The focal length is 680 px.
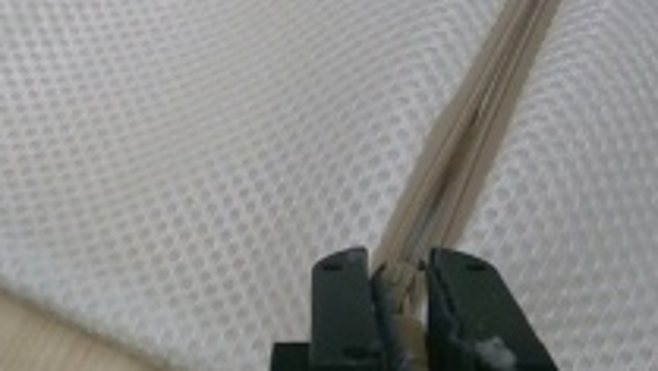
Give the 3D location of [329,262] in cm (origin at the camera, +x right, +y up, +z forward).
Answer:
(0.0, -1.2, 10.8)

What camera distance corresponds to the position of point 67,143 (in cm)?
17.2

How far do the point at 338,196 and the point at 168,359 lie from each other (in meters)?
0.05

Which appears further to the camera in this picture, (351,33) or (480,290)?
(351,33)

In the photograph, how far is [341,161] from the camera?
0.16m

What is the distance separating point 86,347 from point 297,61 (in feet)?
0.29

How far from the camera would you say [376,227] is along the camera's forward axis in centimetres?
14.5

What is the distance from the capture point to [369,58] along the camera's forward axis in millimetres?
182

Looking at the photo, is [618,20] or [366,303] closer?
[366,303]

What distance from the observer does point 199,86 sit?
0.594 feet

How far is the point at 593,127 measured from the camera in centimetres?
16.0

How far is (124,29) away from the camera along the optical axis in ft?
0.62

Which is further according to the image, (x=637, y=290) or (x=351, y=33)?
(x=351, y=33)

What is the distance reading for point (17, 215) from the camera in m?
0.16

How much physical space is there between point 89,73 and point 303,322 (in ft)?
0.30

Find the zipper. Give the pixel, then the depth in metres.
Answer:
(492, 83), 0.172 metres

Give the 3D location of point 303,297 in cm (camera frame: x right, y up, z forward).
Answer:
(-0.5, -2.4, 14.6)

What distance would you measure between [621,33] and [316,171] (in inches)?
3.40
